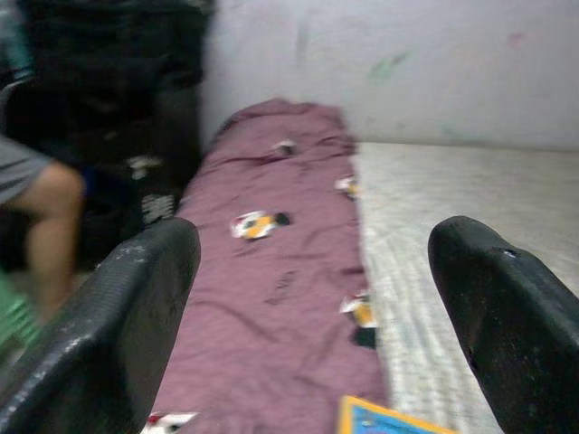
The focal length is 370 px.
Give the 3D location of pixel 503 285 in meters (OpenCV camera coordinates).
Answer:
(0.039, 0.013, 0.068)

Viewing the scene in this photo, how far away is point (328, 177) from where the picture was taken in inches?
40.89

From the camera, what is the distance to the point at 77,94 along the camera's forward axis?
1.013 meters

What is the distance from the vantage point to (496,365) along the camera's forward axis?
0.234 feet

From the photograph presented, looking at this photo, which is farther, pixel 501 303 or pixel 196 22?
pixel 196 22

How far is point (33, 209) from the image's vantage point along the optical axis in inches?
34.91

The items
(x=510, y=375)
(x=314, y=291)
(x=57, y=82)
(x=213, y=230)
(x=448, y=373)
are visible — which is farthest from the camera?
(x=57, y=82)

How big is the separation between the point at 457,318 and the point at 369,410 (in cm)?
41.9

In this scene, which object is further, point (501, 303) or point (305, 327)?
point (305, 327)

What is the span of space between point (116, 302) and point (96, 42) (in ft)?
3.644

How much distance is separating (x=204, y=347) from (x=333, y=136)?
2.882 ft

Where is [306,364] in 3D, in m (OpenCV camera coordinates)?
(0.020, 0.205, 0.507)

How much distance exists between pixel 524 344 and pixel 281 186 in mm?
934

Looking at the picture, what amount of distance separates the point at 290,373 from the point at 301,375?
1.5 cm

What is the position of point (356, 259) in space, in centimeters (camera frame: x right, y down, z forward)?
(12.8, 8.6, 72.4)

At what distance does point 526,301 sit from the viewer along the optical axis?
63 millimetres

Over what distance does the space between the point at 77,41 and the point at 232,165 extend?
19.88 inches

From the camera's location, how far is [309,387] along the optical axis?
46.7 centimetres

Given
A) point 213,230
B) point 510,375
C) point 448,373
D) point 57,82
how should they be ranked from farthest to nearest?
point 57,82, point 213,230, point 448,373, point 510,375

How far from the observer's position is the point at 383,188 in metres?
1.051

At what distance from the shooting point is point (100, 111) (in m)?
1.039

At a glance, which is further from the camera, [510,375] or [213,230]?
[213,230]

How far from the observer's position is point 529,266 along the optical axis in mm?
68
